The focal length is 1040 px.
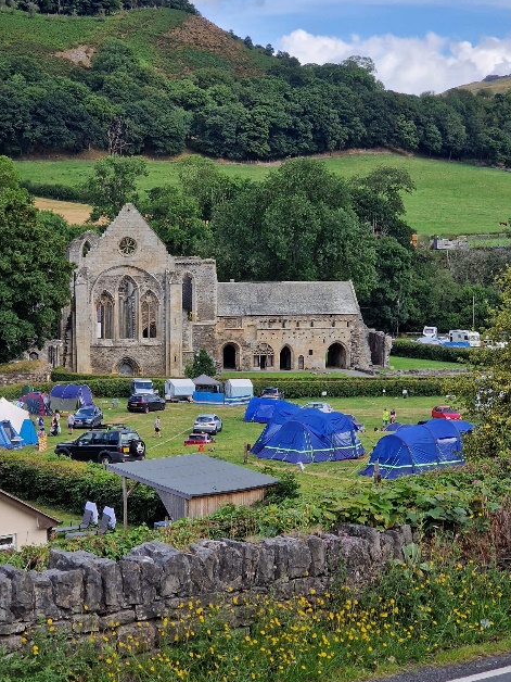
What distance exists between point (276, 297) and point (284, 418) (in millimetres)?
29845

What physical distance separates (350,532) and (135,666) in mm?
2866

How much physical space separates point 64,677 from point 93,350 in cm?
5913

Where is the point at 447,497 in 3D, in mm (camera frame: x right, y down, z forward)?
(2090, 1706, 11370)

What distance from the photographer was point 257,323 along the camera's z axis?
229 feet

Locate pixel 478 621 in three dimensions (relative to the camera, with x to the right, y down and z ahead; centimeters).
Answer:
(216, 271, 1010)

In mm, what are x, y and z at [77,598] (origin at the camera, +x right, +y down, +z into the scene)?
(-1455, 2106, 8512)

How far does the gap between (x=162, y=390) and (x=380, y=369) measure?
16.9m

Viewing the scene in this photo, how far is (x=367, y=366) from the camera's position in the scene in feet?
228

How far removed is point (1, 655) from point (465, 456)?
17.5m

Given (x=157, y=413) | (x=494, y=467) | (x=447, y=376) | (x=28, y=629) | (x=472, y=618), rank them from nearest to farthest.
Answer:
1. (x=28, y=629)
2. (x=472, y=618)
3. (x=494, y=467)
4. (x=157, y=413)
5. (x=447, y=376)

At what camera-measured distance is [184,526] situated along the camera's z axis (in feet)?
35.9

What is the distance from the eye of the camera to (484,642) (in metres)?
9.92

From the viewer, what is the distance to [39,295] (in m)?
56.7

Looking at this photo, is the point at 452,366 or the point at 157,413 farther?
the point at 452,366

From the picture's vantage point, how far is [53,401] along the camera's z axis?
5183 cm

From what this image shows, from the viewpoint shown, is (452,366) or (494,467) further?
(452,366)

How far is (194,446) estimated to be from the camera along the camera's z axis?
41191mm

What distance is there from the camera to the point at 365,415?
51.8m

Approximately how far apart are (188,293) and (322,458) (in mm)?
32360

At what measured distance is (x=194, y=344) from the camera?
6890 cm

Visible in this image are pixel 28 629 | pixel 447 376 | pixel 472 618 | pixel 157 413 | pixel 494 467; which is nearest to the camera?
pixel 28 629

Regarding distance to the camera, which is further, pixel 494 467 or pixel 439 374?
pixel 439 374
